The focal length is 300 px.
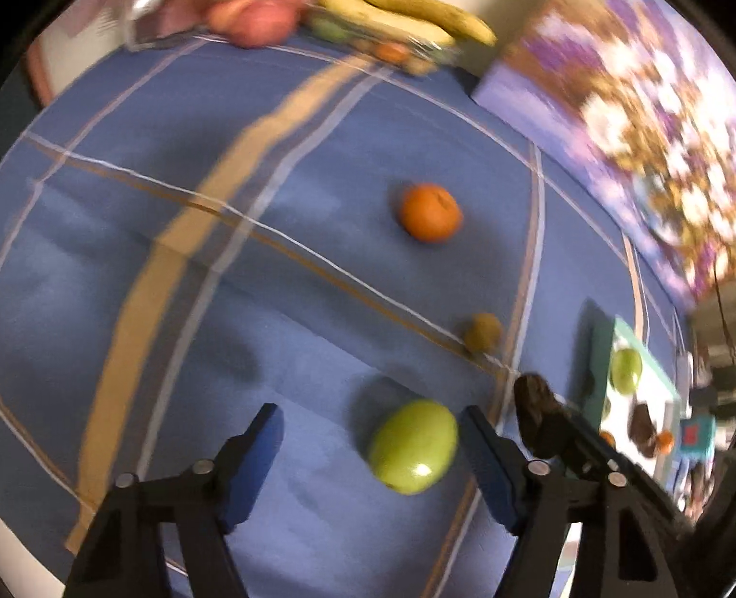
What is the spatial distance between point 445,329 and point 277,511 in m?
0.147

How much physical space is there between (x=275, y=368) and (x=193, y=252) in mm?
84

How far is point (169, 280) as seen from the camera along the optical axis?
0.462 ft

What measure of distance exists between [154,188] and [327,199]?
0.123 m

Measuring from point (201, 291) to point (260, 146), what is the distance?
4.41 inches

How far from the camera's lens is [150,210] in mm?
148

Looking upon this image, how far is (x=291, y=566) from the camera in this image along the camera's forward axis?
111mm

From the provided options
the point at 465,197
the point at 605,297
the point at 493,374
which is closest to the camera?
the point at 493,374

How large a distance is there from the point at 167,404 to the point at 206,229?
0.102 meters

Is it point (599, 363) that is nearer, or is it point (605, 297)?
point (599, 363)

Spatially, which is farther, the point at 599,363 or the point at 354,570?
the point at 599,363

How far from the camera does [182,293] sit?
142 millimetres

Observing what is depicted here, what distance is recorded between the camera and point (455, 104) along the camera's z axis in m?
0.266

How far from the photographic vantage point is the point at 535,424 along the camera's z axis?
12.8cm

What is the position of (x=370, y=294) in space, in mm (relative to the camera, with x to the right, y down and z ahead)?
(2, -3, 173)

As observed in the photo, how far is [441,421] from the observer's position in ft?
0.432

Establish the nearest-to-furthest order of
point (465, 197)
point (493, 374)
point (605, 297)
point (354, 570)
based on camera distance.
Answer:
point (354, 570) < point (493, 374) < point (465, 197) < point (605, 297)

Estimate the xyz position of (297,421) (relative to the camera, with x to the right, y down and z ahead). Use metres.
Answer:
(-0.037, 0.063, 0.141)

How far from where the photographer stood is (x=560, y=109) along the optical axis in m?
0.244

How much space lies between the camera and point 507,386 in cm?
18.1

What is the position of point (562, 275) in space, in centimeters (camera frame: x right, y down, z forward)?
(17.7, -2.6, 22.8)

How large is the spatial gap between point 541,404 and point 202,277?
0.201 metres

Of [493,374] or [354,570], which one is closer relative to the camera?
[354,570]
